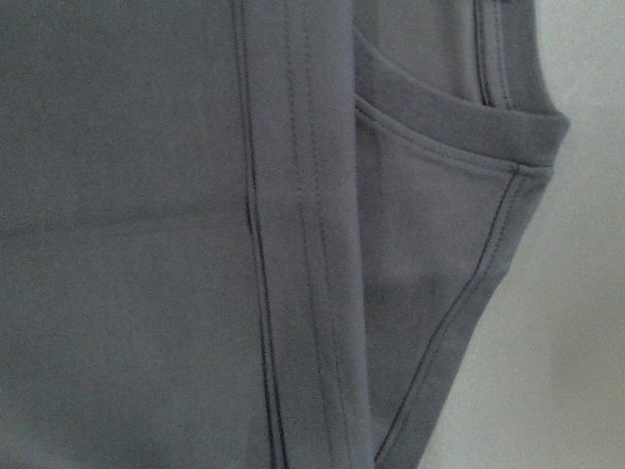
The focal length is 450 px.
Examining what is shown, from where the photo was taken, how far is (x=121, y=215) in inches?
5.92

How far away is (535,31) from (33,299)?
0.20 m

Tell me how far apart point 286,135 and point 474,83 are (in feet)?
0.23

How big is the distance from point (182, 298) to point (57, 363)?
0.04 metres

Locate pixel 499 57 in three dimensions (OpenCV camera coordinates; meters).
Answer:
(0.067, -0.063, 0.162)

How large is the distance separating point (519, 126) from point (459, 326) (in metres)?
0.08

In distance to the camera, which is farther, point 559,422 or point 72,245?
point 559,422

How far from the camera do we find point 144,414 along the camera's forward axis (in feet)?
0.51

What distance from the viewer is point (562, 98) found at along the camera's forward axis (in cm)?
17.0

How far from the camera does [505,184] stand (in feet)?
0.55

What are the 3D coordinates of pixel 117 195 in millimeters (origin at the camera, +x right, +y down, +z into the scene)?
(-65, -12, 149)

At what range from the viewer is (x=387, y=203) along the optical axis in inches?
6.36

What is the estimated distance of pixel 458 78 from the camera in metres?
0.16

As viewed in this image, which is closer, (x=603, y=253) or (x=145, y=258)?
(x=145, y=258)

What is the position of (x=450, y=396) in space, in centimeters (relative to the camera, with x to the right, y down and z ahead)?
(5.2, 6.2, 17.2)

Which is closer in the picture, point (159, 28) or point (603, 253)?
point (159, 28)

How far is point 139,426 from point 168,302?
43 millimetres

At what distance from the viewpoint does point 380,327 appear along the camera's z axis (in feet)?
0.54

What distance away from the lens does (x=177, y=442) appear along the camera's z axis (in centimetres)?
15.7

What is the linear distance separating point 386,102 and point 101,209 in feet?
0.34

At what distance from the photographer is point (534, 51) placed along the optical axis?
0.539 feet
